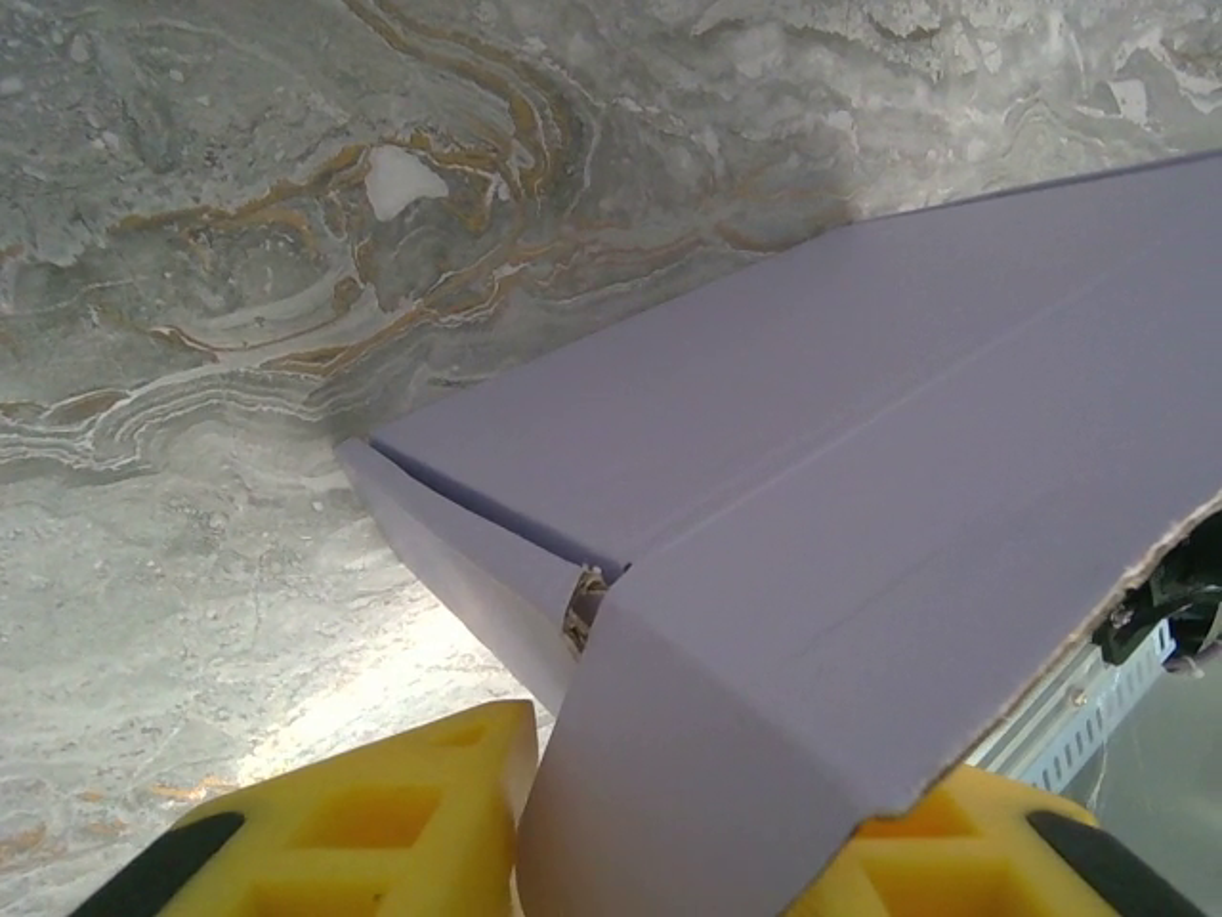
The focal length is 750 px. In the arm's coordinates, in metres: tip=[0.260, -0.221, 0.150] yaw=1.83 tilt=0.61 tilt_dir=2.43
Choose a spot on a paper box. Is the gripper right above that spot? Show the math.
Paper box: pixel (837, 488)
Going straight down, the gripper lands at: (412, 553)
Gap right in the picture ≈ 0.030 m
Gap up in the picture ≈ 0.029 m
Picture right, in the arm's axes = (cos(yaw), sin(yaw)) = (cos(1.83), sin(1.83)) = (-0.256, 0.967)
Picture up, in the arm's axes = (-sin(yaw), cos(yaw)) = (-0.967, -0.256)
Move = gap right × picture right + gap up × picture up = 0.030 × (-0.256, 0.967) + 0.029 × (-0.967, -0.256) = (-0.036, 0.022) m
Target = tip + move = (0.260, -0.221) + (-0.036, 0.022) = (0.224, -0.199) m
Distance to move = √((-0.036)² + 0.022²) = 0.042 m
Lined up (within 0.02 m)? 0.042 ≥ 0.02, so no
